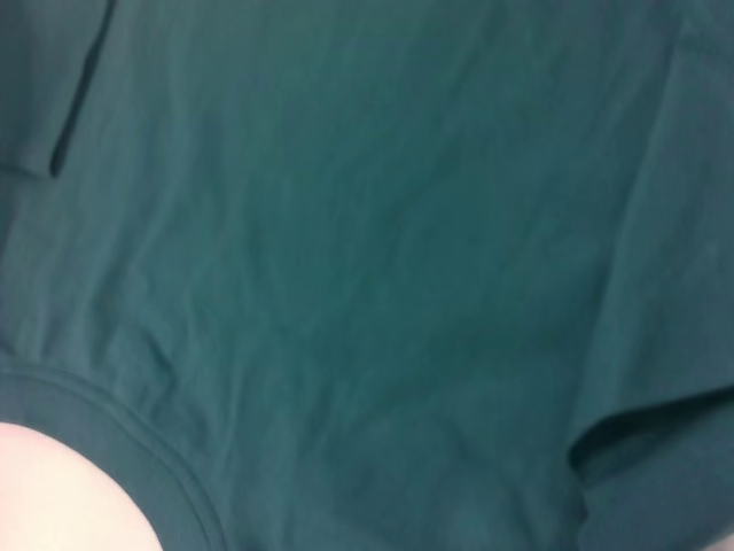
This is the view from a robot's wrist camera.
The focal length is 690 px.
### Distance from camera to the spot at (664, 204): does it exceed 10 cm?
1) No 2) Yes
2)

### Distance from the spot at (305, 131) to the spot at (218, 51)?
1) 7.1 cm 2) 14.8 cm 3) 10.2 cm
1)

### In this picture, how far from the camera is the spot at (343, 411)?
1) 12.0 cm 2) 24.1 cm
2)

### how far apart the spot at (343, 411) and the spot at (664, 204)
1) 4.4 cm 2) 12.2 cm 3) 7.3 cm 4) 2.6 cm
2)

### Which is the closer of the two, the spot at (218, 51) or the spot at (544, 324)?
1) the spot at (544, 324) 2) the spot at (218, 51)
1)

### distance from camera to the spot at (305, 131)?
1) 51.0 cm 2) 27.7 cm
2)

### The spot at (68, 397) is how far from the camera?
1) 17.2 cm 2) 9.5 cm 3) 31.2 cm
3)

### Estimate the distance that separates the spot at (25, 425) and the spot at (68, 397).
3.0 cm

